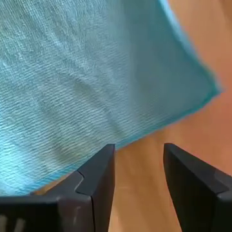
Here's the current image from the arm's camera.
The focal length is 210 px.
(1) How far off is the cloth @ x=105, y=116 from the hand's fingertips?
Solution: Roughly 5.6 cm
